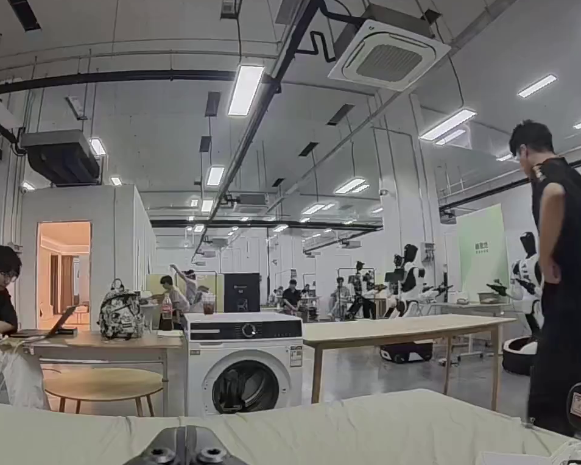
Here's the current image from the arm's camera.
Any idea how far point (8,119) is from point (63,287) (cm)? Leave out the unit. 356
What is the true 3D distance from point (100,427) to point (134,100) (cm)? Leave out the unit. 748
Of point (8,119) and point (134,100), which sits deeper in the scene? point (134,100)
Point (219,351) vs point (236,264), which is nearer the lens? point (219,351)
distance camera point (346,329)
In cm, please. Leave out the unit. 219
